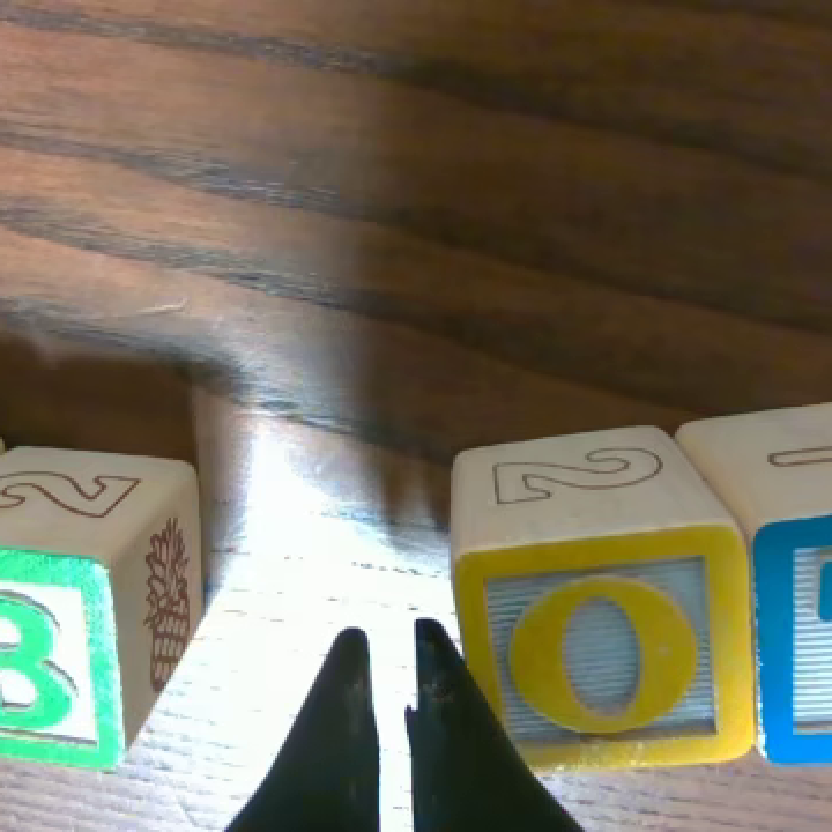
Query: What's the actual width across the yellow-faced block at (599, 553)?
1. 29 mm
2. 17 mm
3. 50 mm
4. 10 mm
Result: 1
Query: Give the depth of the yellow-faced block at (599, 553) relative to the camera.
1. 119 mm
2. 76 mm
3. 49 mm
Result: 2
